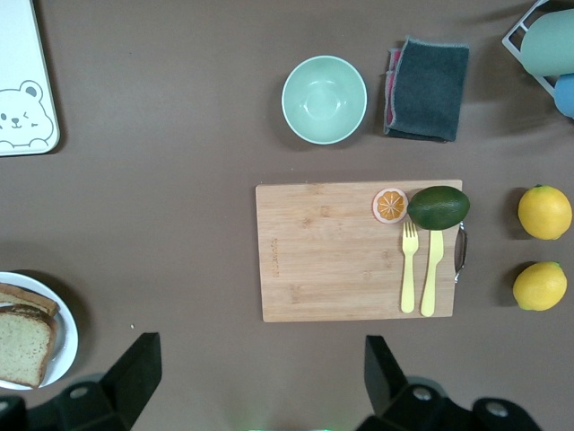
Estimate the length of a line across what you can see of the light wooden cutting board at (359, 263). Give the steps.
Real span ≈ 23.7 cm
Edge pixels: (358, 182), (361, 320)
Span in pixels = √((361 - 358)² + (320 - 182)²) = 138 px
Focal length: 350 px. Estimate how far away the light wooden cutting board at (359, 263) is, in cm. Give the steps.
Depth = focal length · real span / span in pixels = 350 · 23.7 / 138 = 60.1 cm
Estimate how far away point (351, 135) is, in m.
0.548
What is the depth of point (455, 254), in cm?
57.8
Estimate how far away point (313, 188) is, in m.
0.552
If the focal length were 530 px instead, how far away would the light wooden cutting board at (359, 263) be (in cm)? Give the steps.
Depth = focal length · real span / span in pixels = 530 · 23.7 / 138 = 91.0 cm
